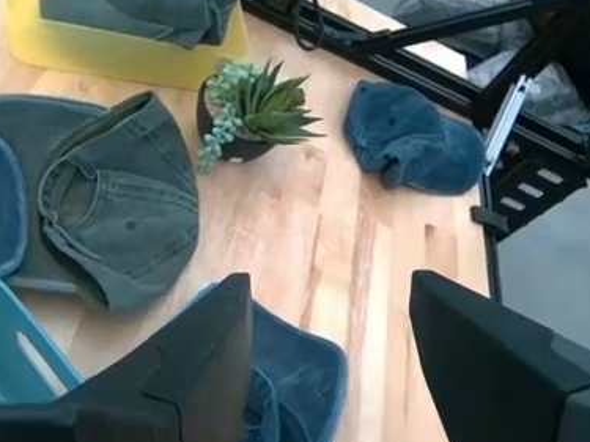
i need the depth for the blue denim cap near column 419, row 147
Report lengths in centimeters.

63.0 cm

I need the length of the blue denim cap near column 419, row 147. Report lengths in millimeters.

200 mm

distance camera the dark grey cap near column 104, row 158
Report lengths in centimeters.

45.5 cm

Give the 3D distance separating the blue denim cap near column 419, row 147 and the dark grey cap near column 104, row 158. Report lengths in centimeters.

37.4 cm

